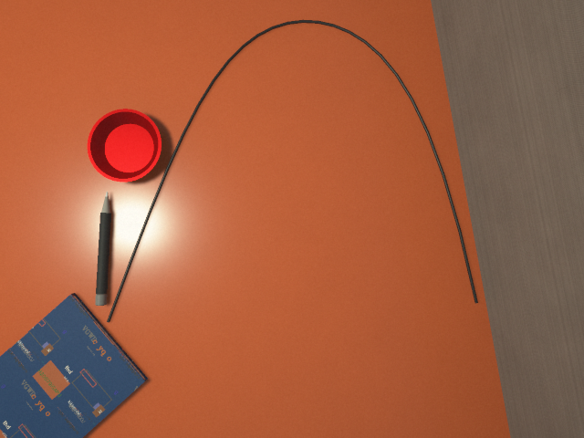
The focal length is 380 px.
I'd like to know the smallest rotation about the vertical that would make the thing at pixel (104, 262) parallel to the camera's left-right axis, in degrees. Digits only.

89

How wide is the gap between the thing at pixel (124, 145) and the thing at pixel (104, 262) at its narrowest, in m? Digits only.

0.019

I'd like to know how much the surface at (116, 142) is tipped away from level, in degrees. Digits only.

0

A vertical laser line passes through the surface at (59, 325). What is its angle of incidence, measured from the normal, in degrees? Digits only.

0

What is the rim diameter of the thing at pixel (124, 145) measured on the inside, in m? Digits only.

0.081

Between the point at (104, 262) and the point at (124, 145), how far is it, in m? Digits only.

0.143

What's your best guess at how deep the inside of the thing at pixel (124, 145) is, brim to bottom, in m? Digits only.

0.014

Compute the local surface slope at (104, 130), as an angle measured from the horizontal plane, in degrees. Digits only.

50

